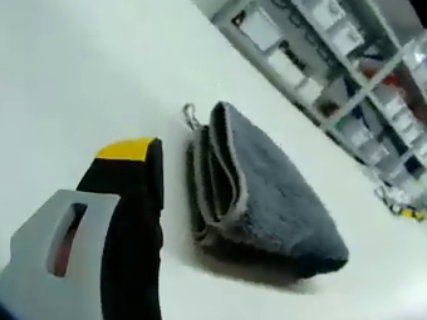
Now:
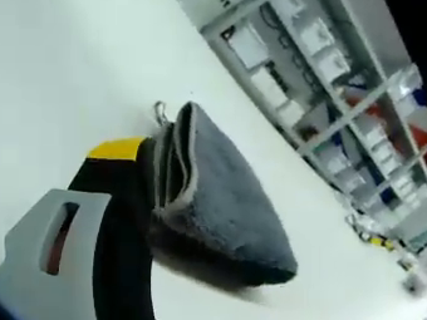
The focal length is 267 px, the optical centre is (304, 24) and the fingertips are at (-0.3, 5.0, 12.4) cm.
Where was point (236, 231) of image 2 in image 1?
[290, 229]
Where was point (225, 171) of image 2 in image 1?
[266, 167]
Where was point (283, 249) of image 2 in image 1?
[333, 237]
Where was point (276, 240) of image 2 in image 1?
[326, 229]
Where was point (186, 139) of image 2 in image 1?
[225, 143]
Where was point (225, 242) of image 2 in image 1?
[282, 242]
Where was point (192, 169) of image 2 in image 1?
[238, 175]
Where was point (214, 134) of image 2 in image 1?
[248, 130]
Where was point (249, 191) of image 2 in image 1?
[293, 185]
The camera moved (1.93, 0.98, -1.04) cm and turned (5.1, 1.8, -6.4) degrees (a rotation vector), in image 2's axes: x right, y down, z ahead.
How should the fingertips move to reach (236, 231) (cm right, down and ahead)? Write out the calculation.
In image 1: (290, 229)
Lens distortion: too large to triangulate
Depth ≈ 16.4 cm
Right of the camera ≈ -5.5 cm
Down from the camera ≈ 16.9 cm
From the fingertips = (right, down, depth) − fingertips = (-5.5, 16.9, 16.4) − (-0.3, 5.0, 12.4) = (-5.2, 11.9, 4.0) cm
Is that point where the fingertips would close? no
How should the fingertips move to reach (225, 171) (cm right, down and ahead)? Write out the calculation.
In image 1: (266, 167)
Lens distortion: too large to triangulate
Depth ≈ 24.4 cm
Right of the camera ≈ -8.4 cm
Down from the camera ≈ 15.6 cm
From the fingertips = (right, down, depth) − fingertips = (-8.4, 15.6, 24.4) − (-0.3, 5.0, 12.4) = (-8.1, 10.6, 12.0) cm
Is that point where the fingertips would close? no
